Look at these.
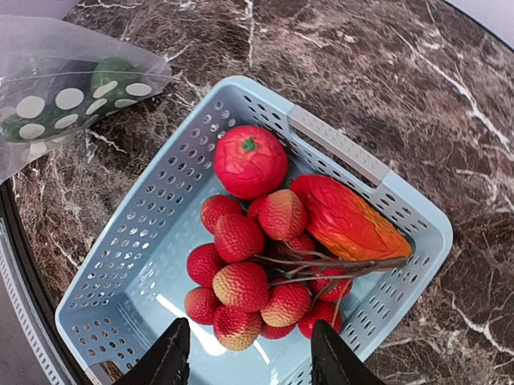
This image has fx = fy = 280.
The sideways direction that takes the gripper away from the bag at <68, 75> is right.
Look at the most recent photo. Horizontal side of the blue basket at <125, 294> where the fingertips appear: right
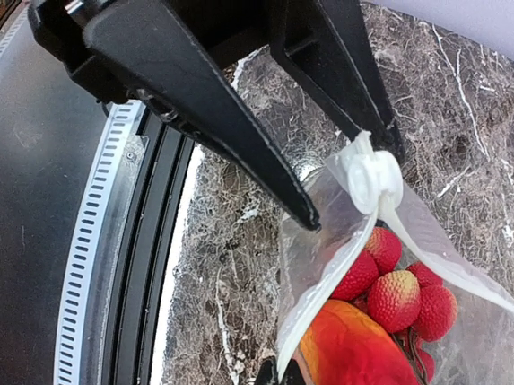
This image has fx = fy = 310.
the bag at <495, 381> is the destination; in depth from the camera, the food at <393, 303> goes farther
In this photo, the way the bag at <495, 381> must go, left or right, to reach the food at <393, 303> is left.
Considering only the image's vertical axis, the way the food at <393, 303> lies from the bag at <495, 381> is up.
